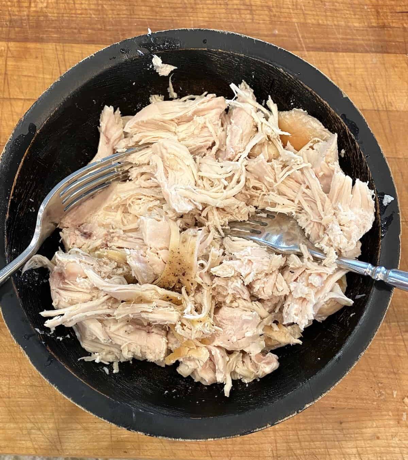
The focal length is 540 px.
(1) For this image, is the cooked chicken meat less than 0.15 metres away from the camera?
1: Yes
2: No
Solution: 2
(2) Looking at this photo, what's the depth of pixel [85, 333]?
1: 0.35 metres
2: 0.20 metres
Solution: 1
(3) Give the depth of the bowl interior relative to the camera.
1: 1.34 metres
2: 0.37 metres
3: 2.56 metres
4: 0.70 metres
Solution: 2
